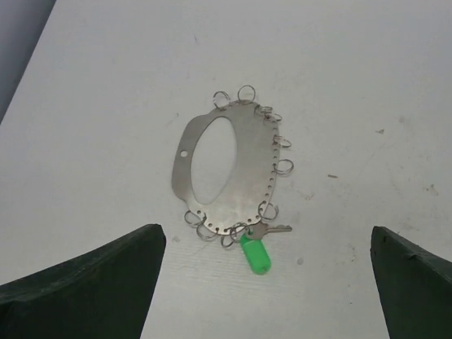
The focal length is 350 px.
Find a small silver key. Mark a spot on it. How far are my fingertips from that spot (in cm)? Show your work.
Where the fingertips would meet: pixel (266, 232), depth ≈ 14.9 cm
Small silver key: pixel (259, 229), depth ≈ 39.4 cm
Ahead = object depth − fingertip depth = 39.4 − 14.9 = 24.5 cm
Right of the fingertips ≈ -1.6 cm
Down from the fingertips ≈ 2.4 cm
Distance = √(ahead² + right² + down²) = √(24.5² + (-1.6)² + 2.4²) = 24.7 cm
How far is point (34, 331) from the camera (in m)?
0.072
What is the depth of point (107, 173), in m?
0.398
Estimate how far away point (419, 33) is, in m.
0.515
